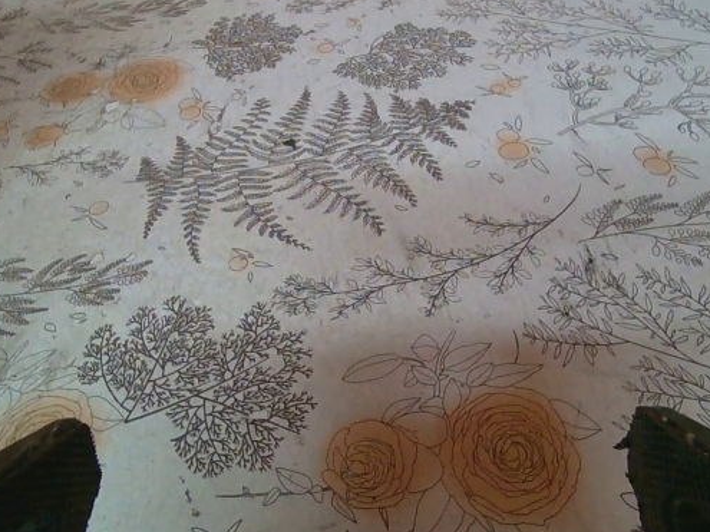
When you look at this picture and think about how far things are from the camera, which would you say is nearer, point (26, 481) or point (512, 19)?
point (26, 481)
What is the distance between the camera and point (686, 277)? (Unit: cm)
19.5 cm
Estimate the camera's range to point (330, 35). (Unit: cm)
30.2 cm
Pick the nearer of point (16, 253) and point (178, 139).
point (16, 253)
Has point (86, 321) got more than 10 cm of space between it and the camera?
yes
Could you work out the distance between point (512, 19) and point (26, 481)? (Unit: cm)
30.5 cm
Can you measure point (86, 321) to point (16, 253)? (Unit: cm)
5.3 cm
